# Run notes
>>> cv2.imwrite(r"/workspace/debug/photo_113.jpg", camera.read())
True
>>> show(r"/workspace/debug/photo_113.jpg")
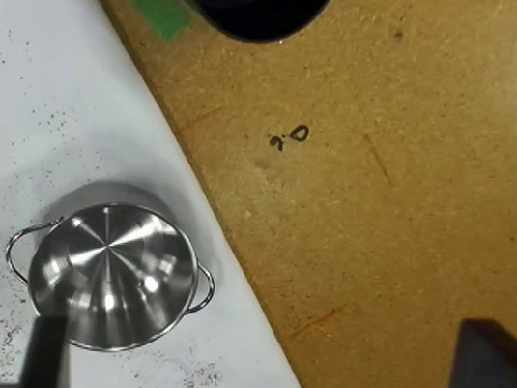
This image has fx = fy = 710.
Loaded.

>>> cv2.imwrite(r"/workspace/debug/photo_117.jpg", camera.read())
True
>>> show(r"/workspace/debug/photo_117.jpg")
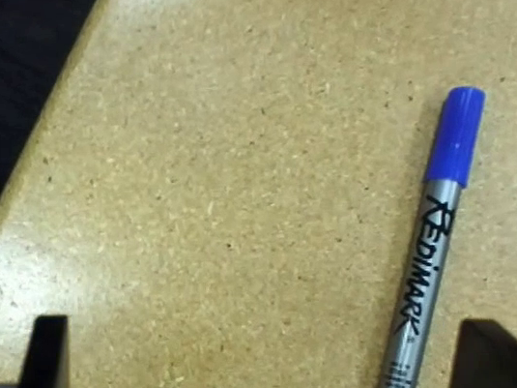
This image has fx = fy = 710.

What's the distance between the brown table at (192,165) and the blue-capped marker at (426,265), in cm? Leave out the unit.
11.6
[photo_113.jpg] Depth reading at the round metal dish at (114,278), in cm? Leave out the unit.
51.7
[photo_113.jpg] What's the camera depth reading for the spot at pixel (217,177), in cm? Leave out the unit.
54.4
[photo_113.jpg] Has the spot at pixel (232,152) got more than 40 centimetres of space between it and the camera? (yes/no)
Yes.
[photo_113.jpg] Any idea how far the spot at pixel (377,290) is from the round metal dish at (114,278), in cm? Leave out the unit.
23.5
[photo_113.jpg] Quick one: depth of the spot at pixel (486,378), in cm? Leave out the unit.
15.3
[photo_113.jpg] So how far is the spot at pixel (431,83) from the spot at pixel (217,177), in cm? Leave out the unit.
17.0
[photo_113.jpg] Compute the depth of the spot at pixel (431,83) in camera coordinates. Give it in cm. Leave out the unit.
56.0
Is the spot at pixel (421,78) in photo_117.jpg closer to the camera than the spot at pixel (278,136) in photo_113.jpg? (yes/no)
Yes.
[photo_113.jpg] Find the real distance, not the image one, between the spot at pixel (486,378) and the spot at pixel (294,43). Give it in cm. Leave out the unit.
39.2
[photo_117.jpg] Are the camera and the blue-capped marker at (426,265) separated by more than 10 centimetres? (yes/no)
Yes.
